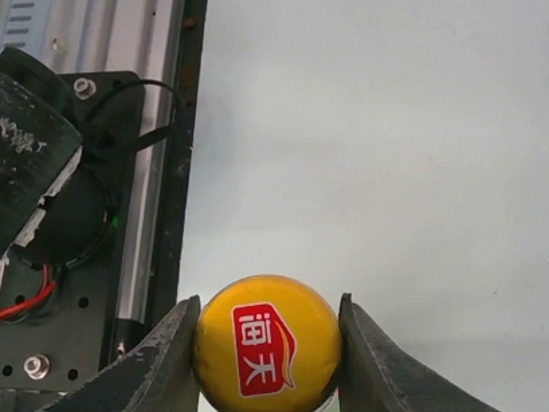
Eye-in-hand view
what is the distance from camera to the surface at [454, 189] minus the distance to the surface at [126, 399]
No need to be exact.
0.24 m
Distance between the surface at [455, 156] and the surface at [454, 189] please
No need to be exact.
0.02 m
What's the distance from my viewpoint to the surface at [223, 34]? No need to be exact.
0.39 m
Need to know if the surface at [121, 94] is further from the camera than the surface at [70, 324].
yep
